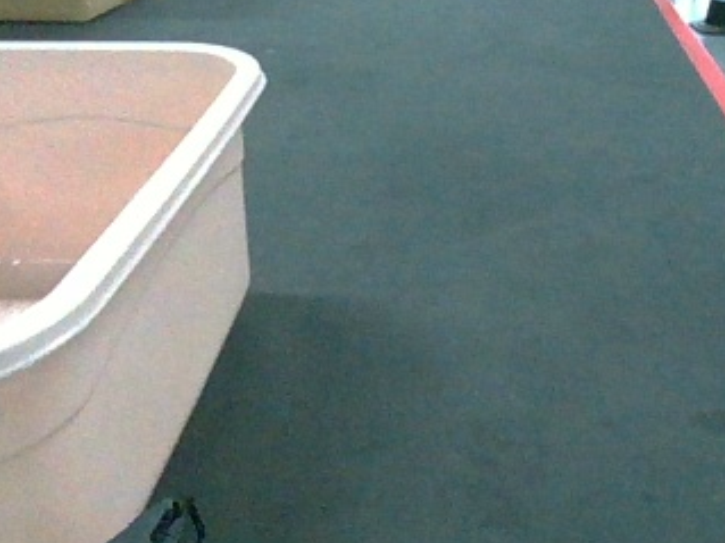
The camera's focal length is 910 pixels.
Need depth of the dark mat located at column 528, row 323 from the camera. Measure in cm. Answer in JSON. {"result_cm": 54}
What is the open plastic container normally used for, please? Holding or storing things.
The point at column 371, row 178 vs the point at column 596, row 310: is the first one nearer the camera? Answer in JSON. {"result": false}
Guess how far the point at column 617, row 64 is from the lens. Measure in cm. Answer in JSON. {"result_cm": 102}
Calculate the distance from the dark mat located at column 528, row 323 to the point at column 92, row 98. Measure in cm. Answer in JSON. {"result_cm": 28}
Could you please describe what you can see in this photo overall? A pale, pinkish-beige plastic tub with a thick white-looking rim stands on the left, on a dark grey-green surface. A red strip runs along the upper right edge, and part of a tan object shows in the top left corner. Most of the dark surface is bare.
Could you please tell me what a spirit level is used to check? A spirit level is used to check whether a surface is perfectly horizontal or vertical.
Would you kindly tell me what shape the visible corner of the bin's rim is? The corner of the rim is rounded.
